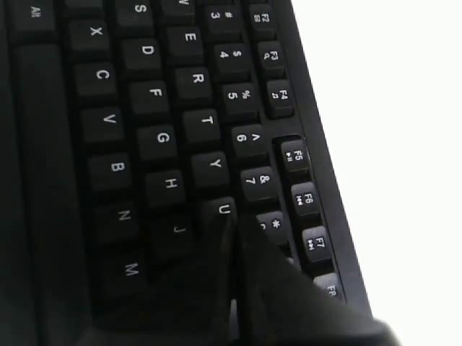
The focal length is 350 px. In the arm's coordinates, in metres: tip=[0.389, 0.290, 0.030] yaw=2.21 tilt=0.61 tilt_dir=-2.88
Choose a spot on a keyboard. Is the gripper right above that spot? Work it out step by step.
Keyboard: at (157, 117)
Going straight down, the gripper lands at: (220, 254)
Offset right in the picture: about -0.027 m
Offset up in the picture: about 0.054 m
Picture right, in the arm's axes = (cos(yaw), sin(yaw)) = (cos(2.21), sin(2.21)) = (-0.597, 0.803)
Picture up, in the arm's axes = (-sin(yaw), cos(yaw)) = (-0.803, -0.597)
Move = offset right * picture right + offset up * picture up = -0.027 * (-0.597, 0.803) + 0.054 * (-0.803, -0.597) = (-0.027, -0.054) m
Target = tip + move = (0.389, 0.290) + (-0.027, -0.054) = (0.362, 0.236) m
Distance to move = sqrt((-0.027)^2 + (-0.054)^2) = 0.060 m
Lined up (within 0.02 m)? 0.060 >= 0.02, so no
